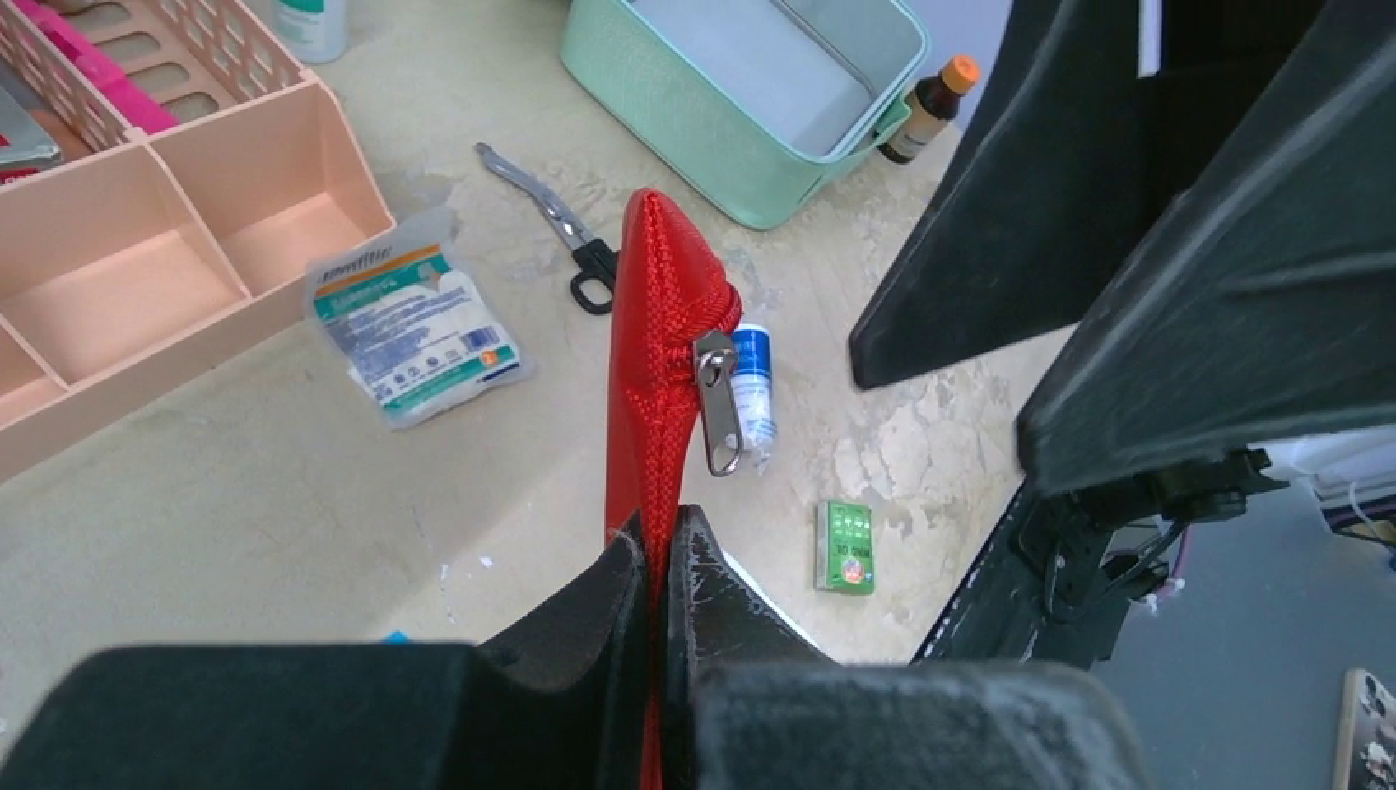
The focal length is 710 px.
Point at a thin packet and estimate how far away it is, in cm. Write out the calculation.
Position in the image: (399, 311)
Endpoints: (366, 242), (457, 404)
Size in pixels = √((457 − 366)² + (404 − 242)²) = 186 px
True size ≈ 9.9 cm
Distance = focal length × true size / size in pixels = 710 × 9.9 / 186 = 37.8 cm
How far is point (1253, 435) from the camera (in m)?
0.10
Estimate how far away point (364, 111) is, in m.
0.45
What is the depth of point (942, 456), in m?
0.54
